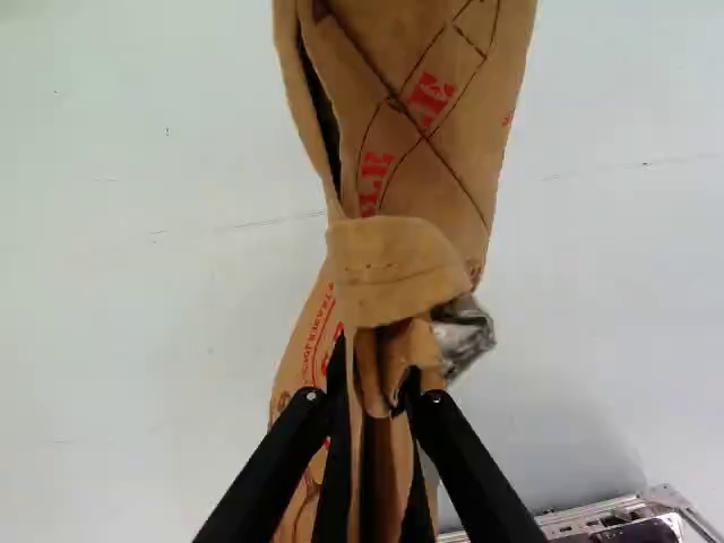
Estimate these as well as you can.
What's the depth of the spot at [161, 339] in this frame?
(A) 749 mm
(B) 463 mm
A
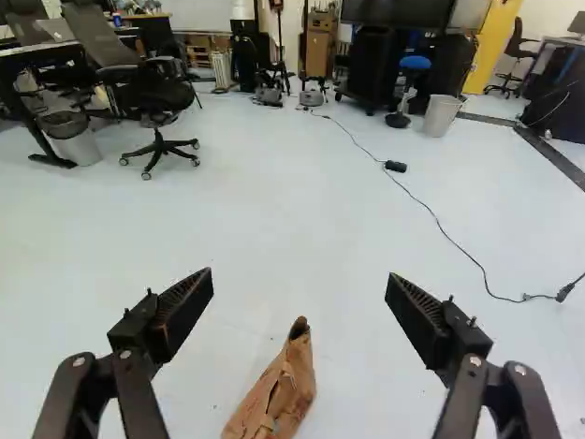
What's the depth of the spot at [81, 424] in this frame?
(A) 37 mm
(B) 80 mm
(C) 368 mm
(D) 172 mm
B
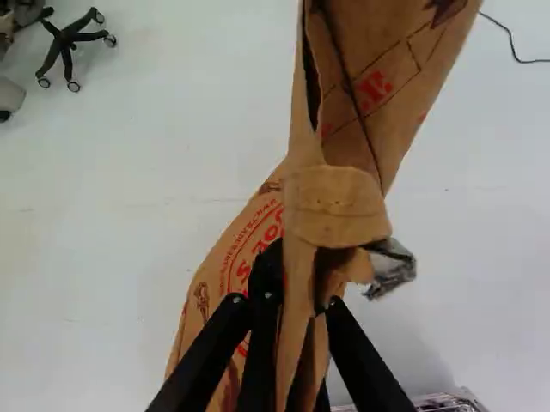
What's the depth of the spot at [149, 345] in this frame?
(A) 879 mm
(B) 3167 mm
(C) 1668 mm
A
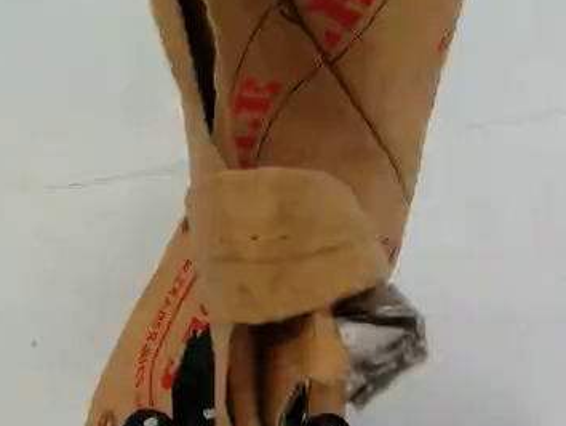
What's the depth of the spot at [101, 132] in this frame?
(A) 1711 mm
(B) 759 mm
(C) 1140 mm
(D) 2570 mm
B
